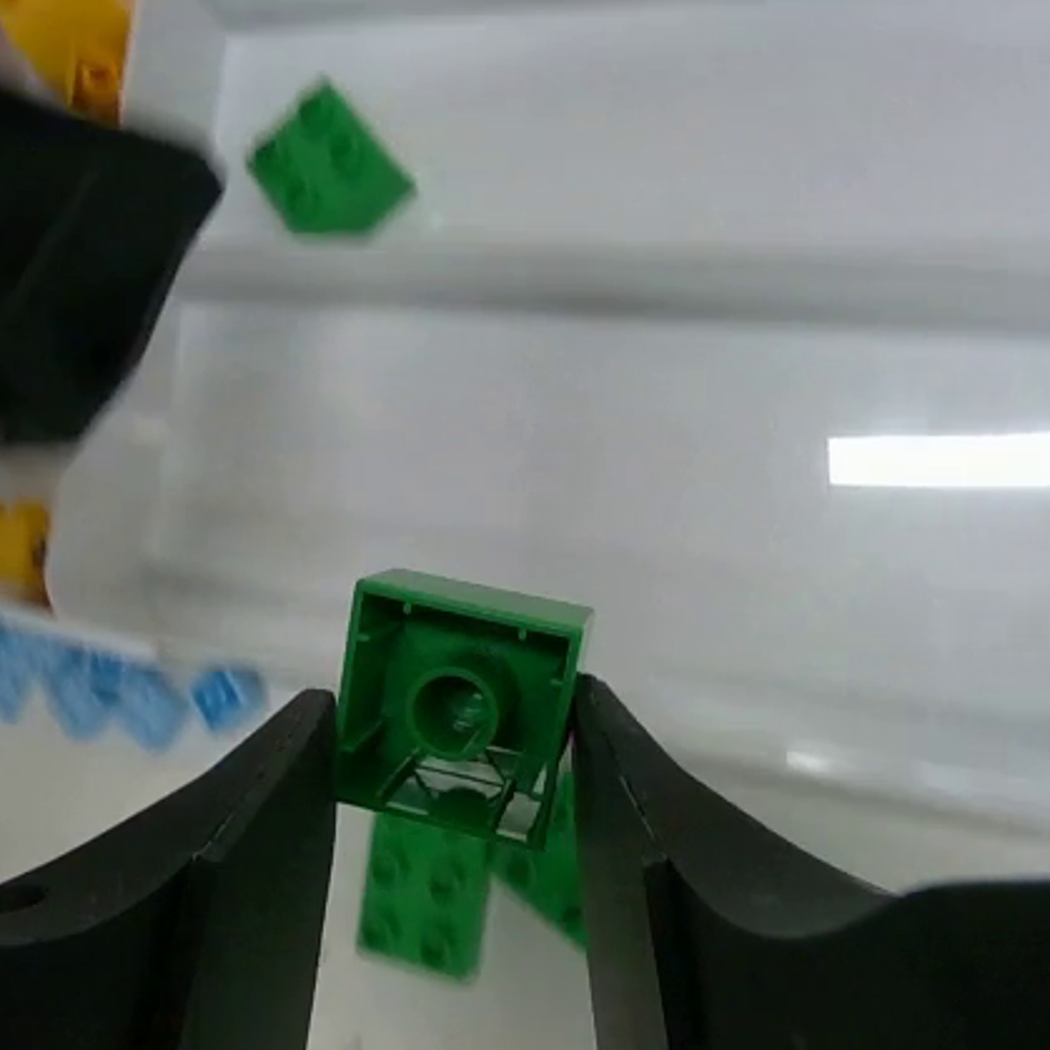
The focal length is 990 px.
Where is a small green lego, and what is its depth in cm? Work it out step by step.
Location: (322, 169)
Edges: (283, 122), (371, 229)
Span in the image = sqrt((371 - 283)^2 + (229 - 122)^2) = 139 px
True span ≈ 3.5 cm
Depth = focal length * true span / span in the image = 990 * 3.5 / 139 = 24.9 cm
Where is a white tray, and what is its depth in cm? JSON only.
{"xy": [740, 234], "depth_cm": 23.3}
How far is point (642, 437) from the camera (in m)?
0.239
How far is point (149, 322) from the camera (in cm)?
18.7
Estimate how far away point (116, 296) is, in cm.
18.5
